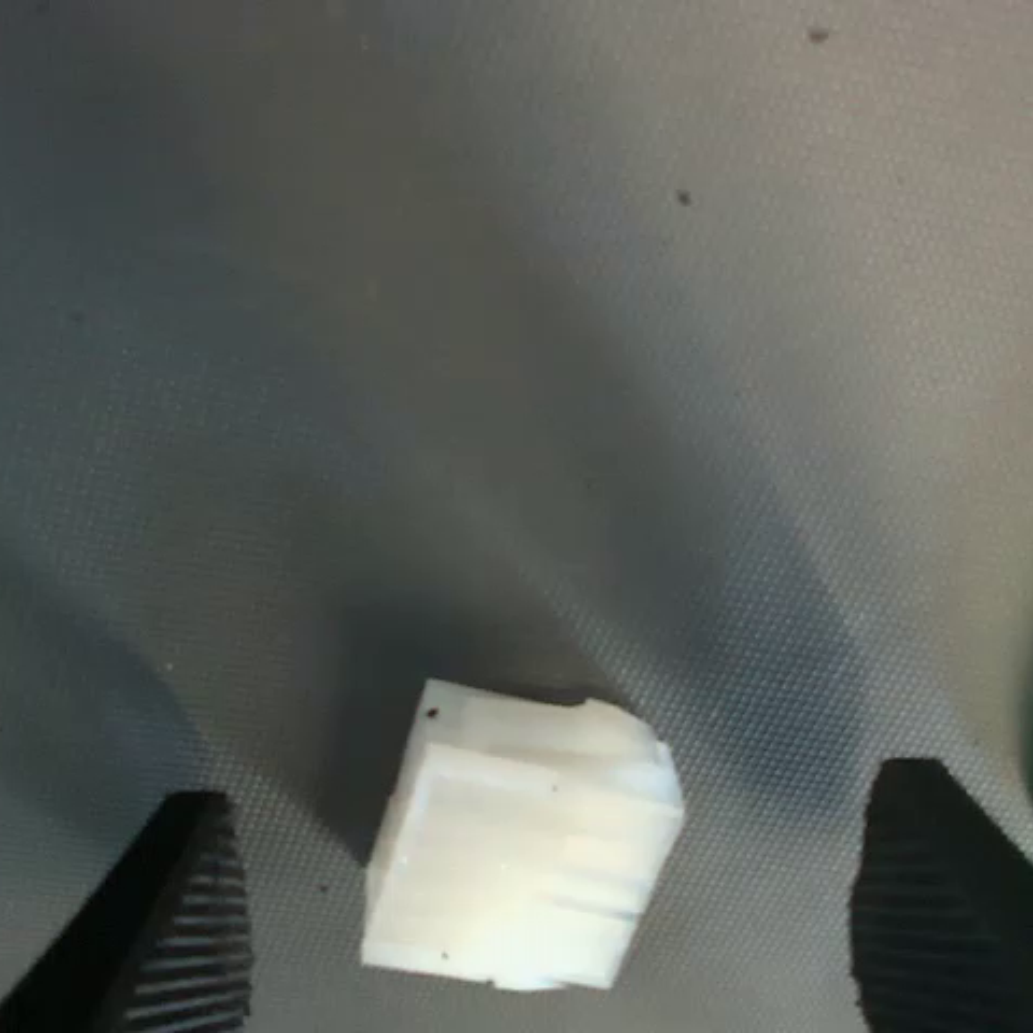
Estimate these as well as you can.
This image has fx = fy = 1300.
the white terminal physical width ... 0.025 m.
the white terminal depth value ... 0.115 m.
